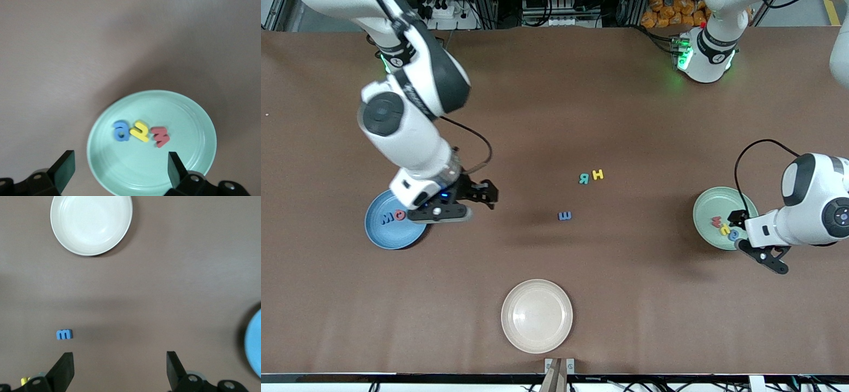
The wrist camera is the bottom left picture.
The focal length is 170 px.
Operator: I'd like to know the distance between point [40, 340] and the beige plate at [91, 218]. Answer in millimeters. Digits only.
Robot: 337
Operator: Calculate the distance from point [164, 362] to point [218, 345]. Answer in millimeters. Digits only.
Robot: 128
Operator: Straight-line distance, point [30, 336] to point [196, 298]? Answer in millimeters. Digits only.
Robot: 432
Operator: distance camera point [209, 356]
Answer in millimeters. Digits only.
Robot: 390
